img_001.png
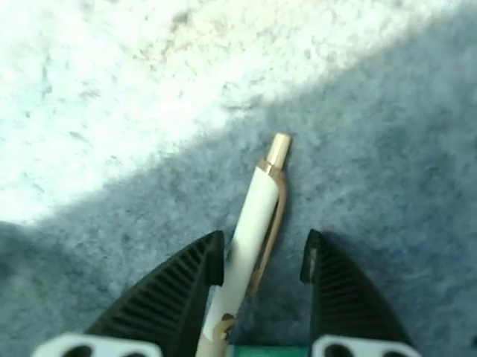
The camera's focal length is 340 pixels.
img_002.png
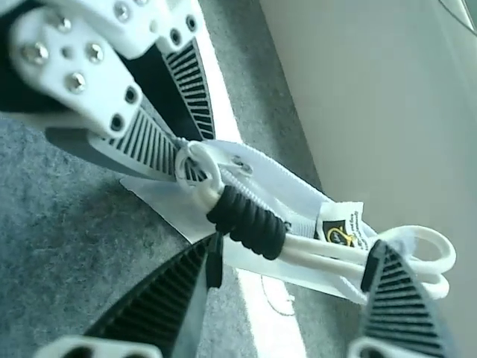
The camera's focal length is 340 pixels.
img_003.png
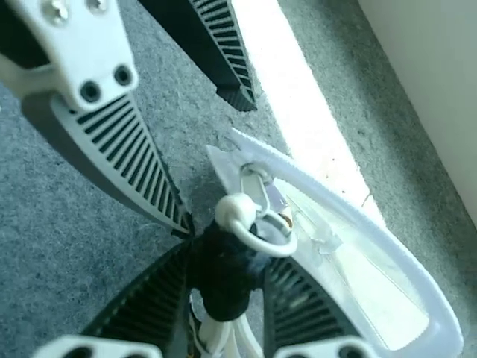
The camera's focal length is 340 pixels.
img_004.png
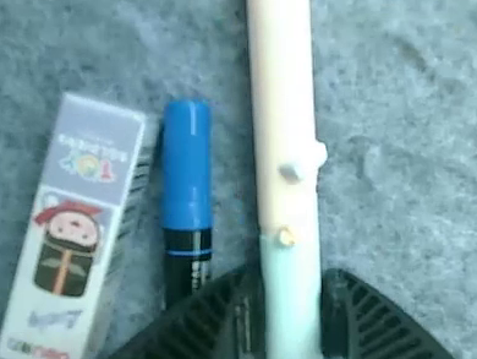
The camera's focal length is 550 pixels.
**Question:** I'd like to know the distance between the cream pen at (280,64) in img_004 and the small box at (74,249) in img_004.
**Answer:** Approximately 5.2 centimetres.

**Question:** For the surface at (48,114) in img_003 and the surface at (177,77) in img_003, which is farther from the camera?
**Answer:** I'd go with the surface at (177,77) in img_003.

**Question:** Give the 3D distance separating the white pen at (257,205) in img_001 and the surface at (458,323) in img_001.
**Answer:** I'd say 9.5 centimetres.

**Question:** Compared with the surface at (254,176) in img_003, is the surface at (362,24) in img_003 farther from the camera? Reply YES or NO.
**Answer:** YES

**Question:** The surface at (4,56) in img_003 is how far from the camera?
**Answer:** Roughly 8.0 centimetres from the viewpoint.

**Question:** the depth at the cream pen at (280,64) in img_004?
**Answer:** The depth is 10.7 centimetres.

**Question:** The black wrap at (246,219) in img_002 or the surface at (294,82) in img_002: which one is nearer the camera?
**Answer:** Pretty sure it's the black wrap at (246,219) in img_002.

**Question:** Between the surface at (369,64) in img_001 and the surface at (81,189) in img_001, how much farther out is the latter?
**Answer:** The surface at (81,189) in img_001 is farther by 2.6 centimetres.

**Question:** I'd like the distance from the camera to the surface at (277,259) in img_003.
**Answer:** That's 10.4 centimetres.

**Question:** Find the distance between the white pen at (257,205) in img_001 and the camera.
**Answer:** Roughly 11.5 centimetres from the viewpoint.

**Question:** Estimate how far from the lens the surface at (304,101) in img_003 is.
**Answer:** About 39.7 centimetres from the camera.

